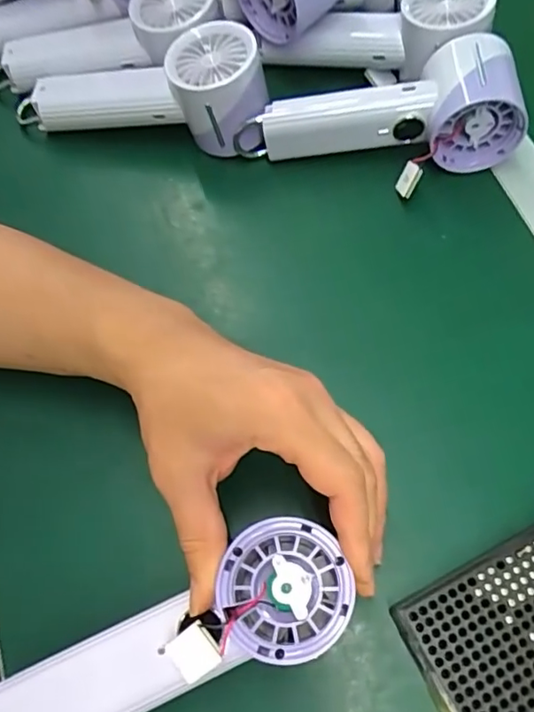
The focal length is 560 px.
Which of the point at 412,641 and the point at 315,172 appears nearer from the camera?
the point at 412,641

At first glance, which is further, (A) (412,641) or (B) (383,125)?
(B) (383,125)

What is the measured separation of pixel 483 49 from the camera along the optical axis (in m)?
0.367

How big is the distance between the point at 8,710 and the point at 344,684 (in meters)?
0.160

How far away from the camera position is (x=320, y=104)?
38.9 cm

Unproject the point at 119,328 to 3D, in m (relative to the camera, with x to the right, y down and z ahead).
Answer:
(-0.073, -0.013, 0.282)

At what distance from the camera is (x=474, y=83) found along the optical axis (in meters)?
0.359

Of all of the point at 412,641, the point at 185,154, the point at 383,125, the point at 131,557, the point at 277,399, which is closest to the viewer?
the point at 277,399

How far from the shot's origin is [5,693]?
25.5 cm

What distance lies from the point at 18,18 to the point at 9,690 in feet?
1.569

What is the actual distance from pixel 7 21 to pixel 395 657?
53.4cm

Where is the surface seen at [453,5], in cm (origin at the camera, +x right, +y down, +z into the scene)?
(13.0, -24.2, 39.8)

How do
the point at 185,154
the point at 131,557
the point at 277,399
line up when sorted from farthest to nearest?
the point at 185,154, the point at 131,557, the point at 277,399

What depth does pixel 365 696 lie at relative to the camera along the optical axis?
0.274 m

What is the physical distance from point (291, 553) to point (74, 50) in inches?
16.27

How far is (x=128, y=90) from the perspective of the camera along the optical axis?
424mm

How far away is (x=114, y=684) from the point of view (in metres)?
0.253

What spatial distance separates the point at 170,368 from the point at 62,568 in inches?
6.29

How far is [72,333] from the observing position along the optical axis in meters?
0.293

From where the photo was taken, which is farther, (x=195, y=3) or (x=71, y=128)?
(x=71, y=128)

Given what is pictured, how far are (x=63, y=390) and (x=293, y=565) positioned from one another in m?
0.177

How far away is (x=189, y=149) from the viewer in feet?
1.419

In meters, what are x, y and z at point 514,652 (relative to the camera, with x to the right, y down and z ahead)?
(0.124, 0.148, 0.266)
